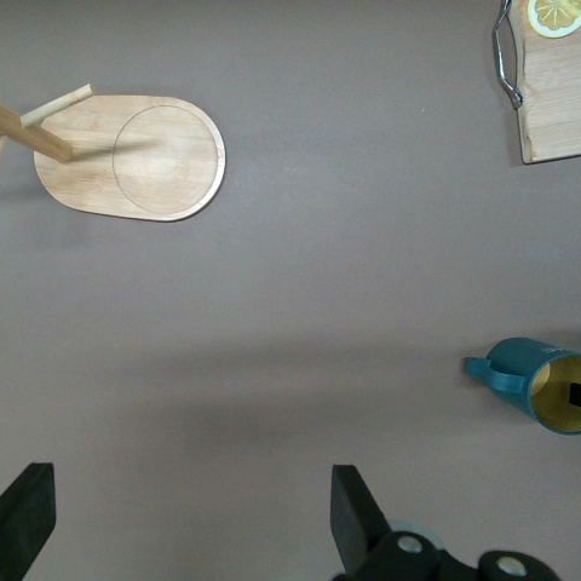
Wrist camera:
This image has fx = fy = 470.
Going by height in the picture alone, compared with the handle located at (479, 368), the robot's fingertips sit lower.
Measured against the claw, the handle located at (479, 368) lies right.
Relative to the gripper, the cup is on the right.
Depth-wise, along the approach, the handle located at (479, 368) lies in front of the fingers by 332 mm.
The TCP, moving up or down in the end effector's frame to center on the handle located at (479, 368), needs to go 45 mm down.
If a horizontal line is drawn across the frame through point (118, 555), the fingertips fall above it.
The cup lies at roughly 448 mm from the camera.
